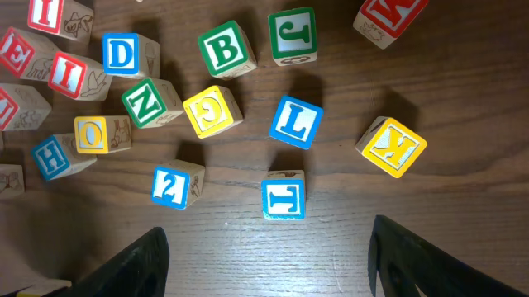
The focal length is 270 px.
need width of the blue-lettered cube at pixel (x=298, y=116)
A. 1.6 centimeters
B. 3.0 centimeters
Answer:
B. 3.0 centimeters
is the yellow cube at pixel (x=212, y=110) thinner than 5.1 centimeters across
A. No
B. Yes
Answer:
B. Yes
